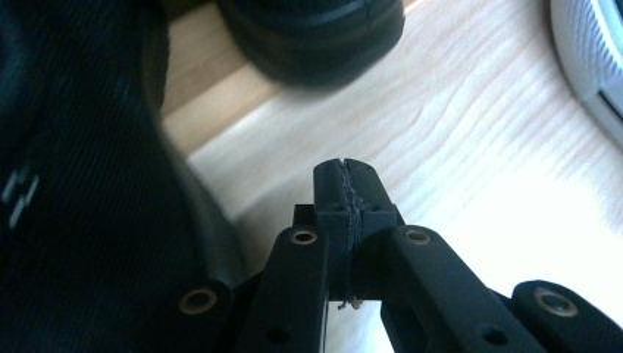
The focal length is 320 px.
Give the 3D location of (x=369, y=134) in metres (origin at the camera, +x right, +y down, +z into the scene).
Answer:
(0.031, -0.023, 0.170)

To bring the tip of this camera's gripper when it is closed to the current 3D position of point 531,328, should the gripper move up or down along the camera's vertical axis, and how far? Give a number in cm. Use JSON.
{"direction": "down", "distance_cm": 1.9}

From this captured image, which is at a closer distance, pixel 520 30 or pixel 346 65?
pixel 346 65

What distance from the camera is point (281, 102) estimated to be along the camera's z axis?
6.98 inches

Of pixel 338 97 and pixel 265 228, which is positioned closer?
pixel 265 228

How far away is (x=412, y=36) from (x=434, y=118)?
57mm

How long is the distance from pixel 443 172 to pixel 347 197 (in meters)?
0.095

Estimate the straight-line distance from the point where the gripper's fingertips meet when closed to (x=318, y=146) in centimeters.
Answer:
6.0

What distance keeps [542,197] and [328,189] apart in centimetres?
12.9

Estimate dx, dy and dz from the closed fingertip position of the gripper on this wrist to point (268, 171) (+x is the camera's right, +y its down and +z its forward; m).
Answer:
(-0.032, -0.010, 0.051)

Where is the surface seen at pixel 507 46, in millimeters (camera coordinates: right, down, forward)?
(116, -78, 188)

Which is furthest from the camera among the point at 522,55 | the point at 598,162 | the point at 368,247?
the point at 522,55

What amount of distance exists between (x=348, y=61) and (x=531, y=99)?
4.29 inches

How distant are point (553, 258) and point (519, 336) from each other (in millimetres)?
130

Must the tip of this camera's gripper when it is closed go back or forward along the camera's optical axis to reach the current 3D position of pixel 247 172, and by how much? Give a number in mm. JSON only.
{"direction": "forward", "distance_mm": 51}

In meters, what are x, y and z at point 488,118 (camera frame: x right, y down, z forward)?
(0.096, -0.032, 0.172)

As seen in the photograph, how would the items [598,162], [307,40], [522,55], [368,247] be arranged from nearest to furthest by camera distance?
1. [368,247]
2. [307,40]
3. [598,162]
4. [522,55]

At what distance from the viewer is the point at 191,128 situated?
166 millimetres

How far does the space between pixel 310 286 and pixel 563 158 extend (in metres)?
0.170

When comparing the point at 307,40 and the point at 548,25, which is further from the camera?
the point at 548,25

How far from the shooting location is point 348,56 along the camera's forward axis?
146 mm

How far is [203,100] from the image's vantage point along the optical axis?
0.172 metres

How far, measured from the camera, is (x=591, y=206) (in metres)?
0.156

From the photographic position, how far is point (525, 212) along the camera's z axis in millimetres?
155

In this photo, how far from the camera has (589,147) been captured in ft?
0.544

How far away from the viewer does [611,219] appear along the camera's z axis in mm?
153

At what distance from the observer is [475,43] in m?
0.189
